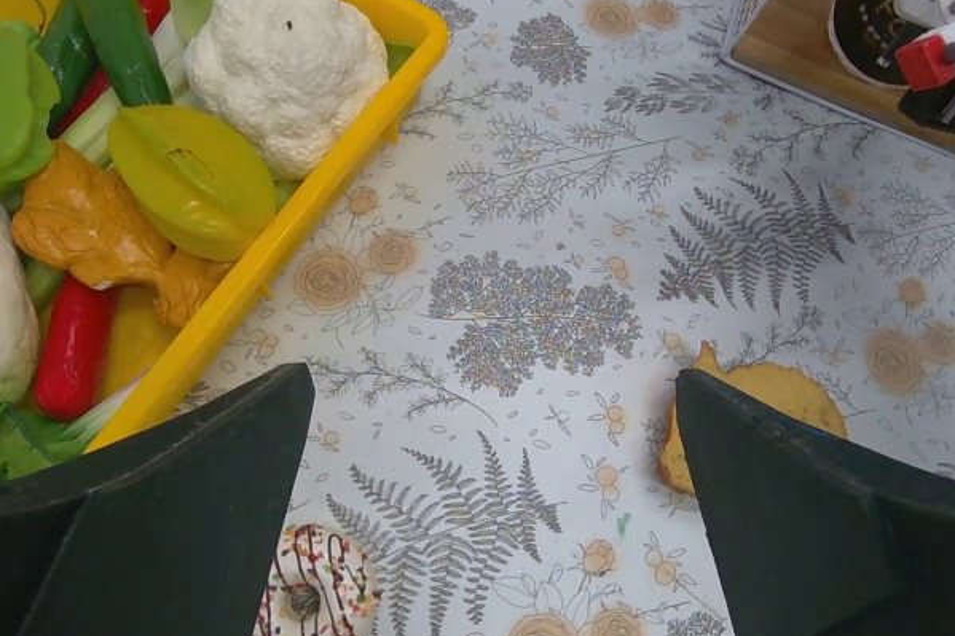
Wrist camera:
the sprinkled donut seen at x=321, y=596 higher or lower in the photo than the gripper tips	lower
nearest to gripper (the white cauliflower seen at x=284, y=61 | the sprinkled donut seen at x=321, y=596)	the sprinkled donut
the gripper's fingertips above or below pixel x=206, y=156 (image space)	below
